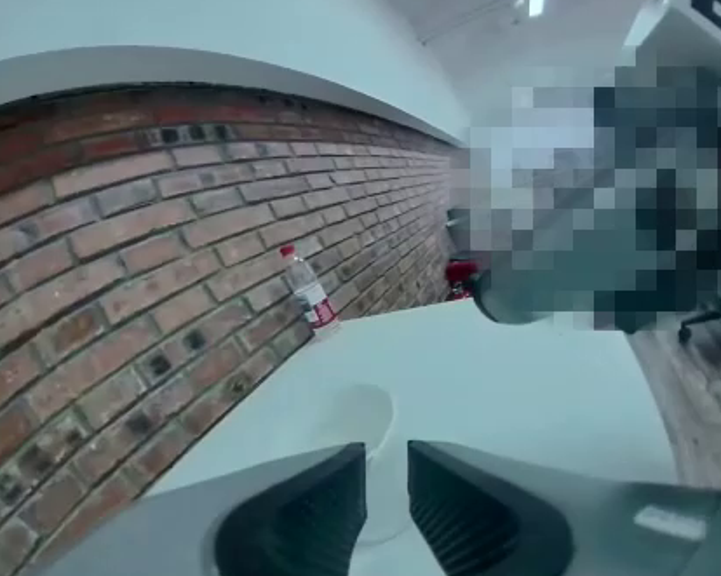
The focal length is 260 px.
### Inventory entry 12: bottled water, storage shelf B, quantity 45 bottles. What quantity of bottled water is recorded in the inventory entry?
The recorded quantity of bottled water is 45 bottles.

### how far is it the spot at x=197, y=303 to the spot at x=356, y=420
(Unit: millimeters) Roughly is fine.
approx 408 mm

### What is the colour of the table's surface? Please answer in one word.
White

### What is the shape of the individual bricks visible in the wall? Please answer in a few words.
Rectangular blocks

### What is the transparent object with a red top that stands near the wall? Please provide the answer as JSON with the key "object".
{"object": "bottle"}

